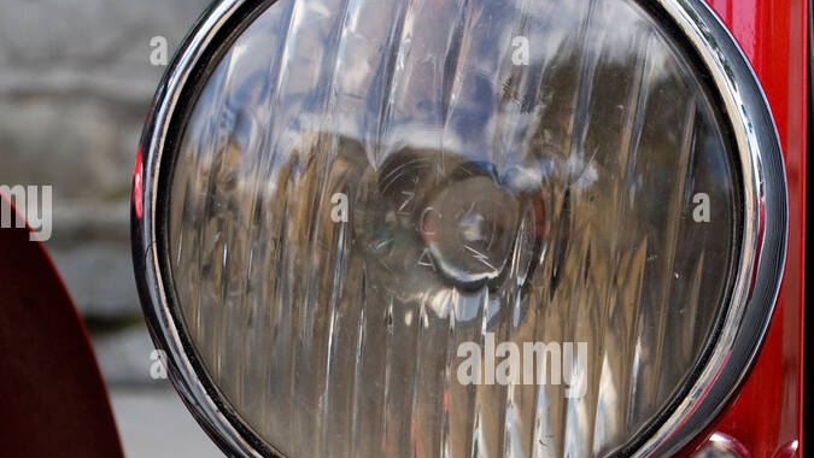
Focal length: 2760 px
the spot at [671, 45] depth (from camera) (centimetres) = 91.1
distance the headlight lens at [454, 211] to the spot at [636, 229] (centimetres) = 6.1
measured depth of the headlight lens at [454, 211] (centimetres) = 91.1
